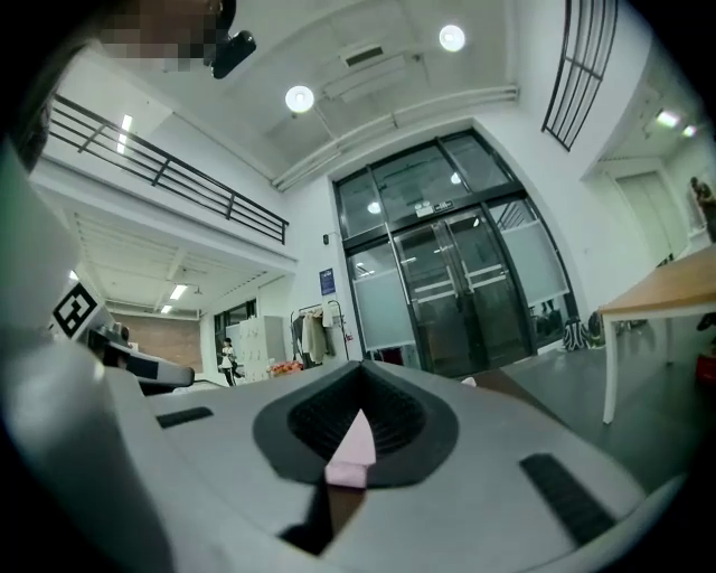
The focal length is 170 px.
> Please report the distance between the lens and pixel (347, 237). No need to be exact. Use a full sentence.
Measured from the camera, pixel (347, 237) is 335 cm away.
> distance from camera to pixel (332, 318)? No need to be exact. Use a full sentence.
Pixel (332, 318) appears at a camera distance of 262 cm.
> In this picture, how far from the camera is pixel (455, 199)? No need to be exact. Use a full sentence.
From the lens, pixel (455, 199) is about 245 cm away.
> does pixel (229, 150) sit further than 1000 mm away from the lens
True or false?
true
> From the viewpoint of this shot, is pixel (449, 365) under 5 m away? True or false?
true
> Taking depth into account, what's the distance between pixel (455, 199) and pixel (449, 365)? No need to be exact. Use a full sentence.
Taking depth into account, pixel (455, 199) and pixel (449, 365) are 263 cm apart.
